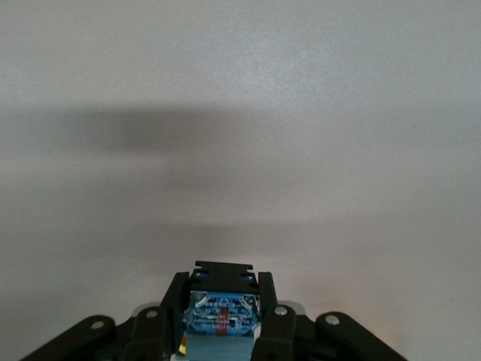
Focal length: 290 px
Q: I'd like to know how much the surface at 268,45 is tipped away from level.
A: 0°
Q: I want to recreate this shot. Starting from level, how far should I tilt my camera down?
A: 74°
